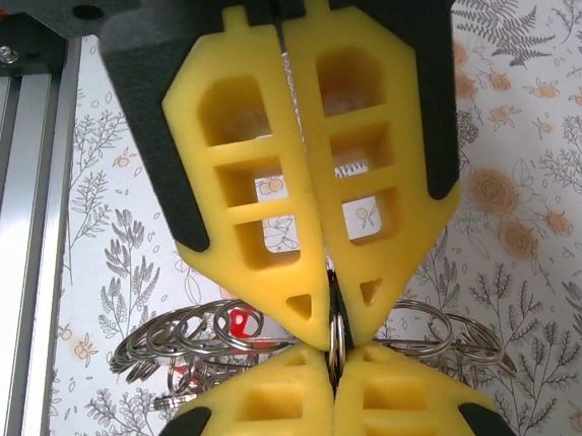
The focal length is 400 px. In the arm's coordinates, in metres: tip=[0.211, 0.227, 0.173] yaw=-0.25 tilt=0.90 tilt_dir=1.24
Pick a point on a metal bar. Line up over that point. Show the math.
Metal bar: at (44, 338)
Spot straight below the gripper: (302, 388)
Error right in the picture ≈ -0.157 m
Error up in the picture ≈ 0.028 m
Picture right, in the arm's axes = (cos(yaw), sin(yaw)) = (cos(-0.25), sin(-0.25)) = (0.969, -0.247)
Picture up, in the arm's axes = (-sin(yaw), cos(yaw)) = (0.247, 0.969)
Move = error right × picture right + error up × picture up = -0.157 × (0.969, -0.247) + 0.028 × (0.247, 0.969) = (-0.145, 0.066) m
Goal = tip + move = (0.211, 0.227) + (-0.145, 0.066) = (0.066, 0.293) m
Distance to move = √((-0.145)² + 0.066²) = 0.159 m
Lined up already (within 0.02 m)? 0.159 ≥ 0.02, so no
